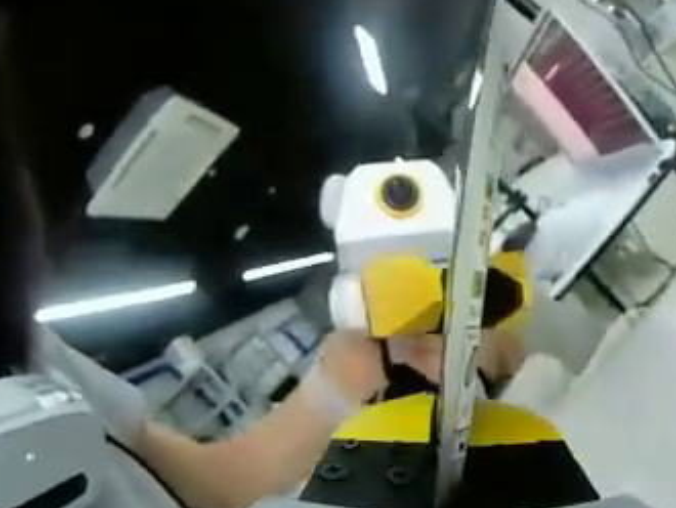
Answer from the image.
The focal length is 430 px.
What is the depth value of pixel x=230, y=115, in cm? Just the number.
313.7
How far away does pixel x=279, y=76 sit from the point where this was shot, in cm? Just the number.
305.8
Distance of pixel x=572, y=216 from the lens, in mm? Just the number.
607
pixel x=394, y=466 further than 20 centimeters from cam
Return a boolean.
False
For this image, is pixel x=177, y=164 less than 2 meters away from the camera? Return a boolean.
False
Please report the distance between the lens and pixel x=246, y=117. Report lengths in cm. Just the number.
326.0
